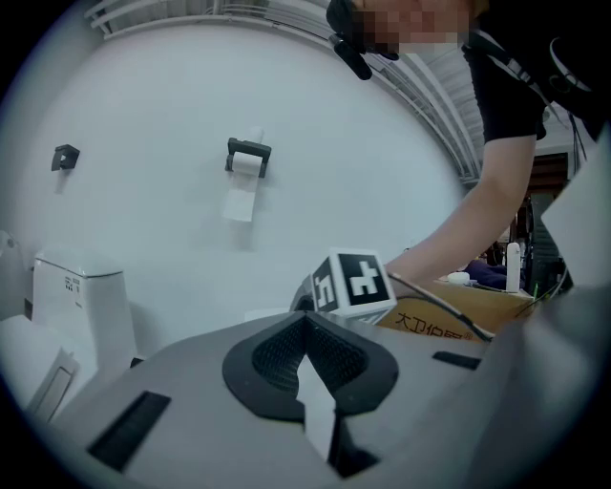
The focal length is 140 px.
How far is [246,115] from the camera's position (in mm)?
512

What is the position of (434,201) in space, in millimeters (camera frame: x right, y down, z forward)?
(1305, -415, 1146)

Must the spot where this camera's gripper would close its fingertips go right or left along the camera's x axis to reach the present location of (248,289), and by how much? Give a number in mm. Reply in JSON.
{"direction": "left", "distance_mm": 250}

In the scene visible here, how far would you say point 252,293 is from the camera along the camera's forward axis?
22.60 inches

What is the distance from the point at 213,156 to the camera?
48.3 centimetres

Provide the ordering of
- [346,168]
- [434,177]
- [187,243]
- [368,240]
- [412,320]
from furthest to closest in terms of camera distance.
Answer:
1. [434,177]
2. [368,240]
3. [346,168]
4. [412,320]
5. [187,243]

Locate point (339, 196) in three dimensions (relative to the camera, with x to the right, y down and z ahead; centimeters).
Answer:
(17.1, -23.9, 70.8)

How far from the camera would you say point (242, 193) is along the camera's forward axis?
496mm

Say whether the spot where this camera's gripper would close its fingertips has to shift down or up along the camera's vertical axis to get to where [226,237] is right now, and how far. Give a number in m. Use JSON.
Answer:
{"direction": "up", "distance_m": 0.075}

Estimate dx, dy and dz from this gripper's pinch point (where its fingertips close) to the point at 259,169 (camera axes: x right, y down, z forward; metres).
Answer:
(-0.178, -0.320, 0.367)

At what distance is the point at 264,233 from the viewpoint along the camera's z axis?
1.915 feet

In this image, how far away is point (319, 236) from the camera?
0.68 m

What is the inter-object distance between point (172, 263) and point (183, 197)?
0.872ft

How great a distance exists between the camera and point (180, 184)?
0.45 meters

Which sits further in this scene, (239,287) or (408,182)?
(408,182)

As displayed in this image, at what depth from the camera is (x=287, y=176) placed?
1.988ft

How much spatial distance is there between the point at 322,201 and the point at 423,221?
1.01m

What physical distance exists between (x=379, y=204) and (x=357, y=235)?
0.27m

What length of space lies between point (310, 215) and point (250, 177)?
305 millimetres

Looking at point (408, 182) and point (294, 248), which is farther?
point (408, 182)

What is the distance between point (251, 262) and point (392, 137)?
1319 mm

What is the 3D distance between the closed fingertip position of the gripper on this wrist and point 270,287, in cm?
53.7

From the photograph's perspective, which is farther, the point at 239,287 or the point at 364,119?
the point at 364,119

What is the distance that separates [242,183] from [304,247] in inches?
14.54

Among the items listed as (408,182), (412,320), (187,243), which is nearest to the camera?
(187,243)

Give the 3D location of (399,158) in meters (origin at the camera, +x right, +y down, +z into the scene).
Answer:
(0.722, -0.656, 0.905)

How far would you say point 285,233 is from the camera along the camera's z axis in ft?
2.02
